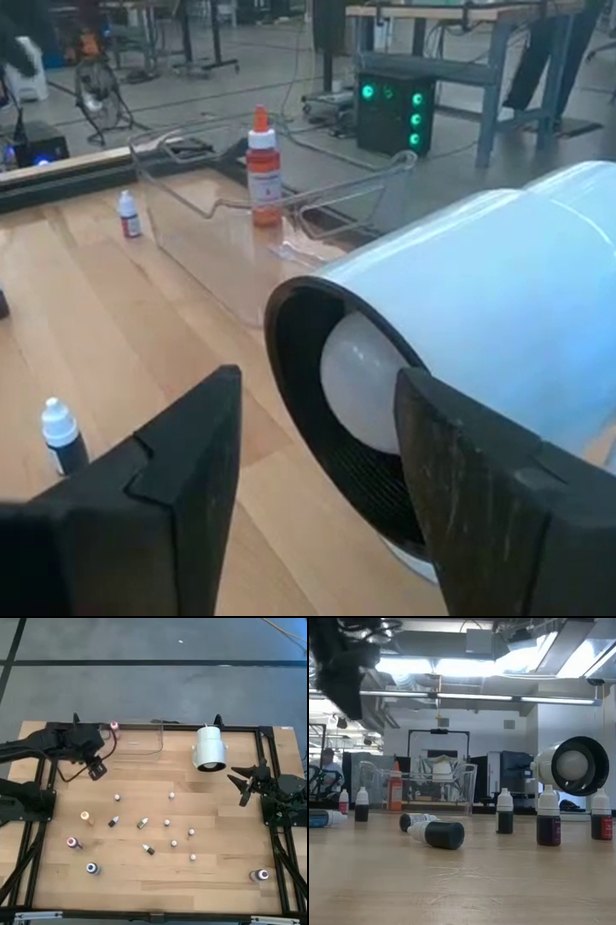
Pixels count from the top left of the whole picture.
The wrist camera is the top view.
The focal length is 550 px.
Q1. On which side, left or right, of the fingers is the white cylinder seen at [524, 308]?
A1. right

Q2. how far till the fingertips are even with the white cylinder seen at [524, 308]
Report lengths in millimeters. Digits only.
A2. 57

